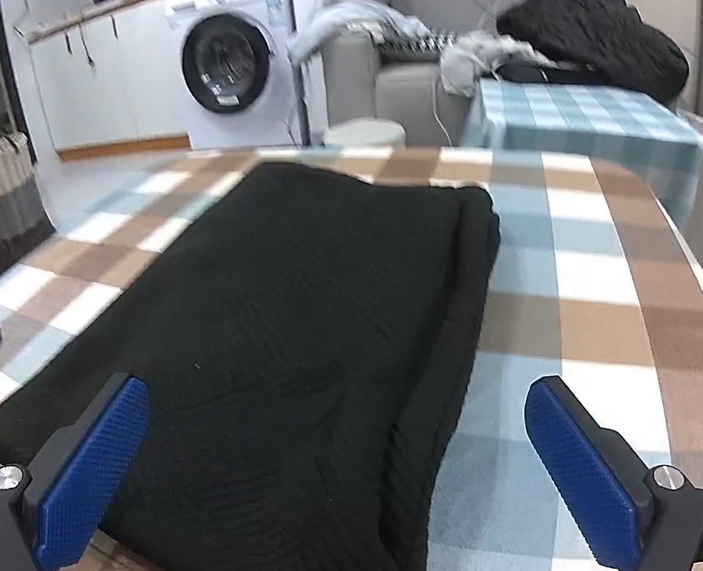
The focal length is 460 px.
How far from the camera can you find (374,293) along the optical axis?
0.288 m

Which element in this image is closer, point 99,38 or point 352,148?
point 352,148

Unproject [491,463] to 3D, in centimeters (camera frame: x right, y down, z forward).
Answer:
(7.0, 9.0, 20.9)

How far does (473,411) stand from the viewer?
238mm

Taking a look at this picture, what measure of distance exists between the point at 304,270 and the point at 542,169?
35.1cm

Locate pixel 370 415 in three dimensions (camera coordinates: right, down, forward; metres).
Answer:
(0.009, 0.062, 0.211)

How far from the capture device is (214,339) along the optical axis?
0.888 ft

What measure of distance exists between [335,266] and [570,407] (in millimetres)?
235

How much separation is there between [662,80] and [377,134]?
1162 mm

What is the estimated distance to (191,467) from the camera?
193 millimetres

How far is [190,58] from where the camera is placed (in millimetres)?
1874

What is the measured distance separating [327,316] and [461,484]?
12.9 cm

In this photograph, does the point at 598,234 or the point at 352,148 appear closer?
the point at 598,234

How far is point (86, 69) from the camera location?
7.092ft

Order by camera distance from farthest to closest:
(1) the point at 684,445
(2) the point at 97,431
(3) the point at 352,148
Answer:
(3) the point at 352,148
(1) the point at 684,445
(2) the point at 97,431

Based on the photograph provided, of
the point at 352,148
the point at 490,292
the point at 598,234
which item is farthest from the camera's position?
the point at 352,148

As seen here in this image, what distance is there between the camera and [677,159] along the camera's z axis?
92.5 centimetres

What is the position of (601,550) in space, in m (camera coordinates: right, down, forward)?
(0.048, 0.051, 0.066)

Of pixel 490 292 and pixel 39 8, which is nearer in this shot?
pixel 490 292

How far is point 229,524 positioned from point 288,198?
0.287 m

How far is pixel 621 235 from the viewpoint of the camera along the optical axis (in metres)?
0.370

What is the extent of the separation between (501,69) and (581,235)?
4.337 ft

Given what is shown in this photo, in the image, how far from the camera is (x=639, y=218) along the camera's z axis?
0.393 meters
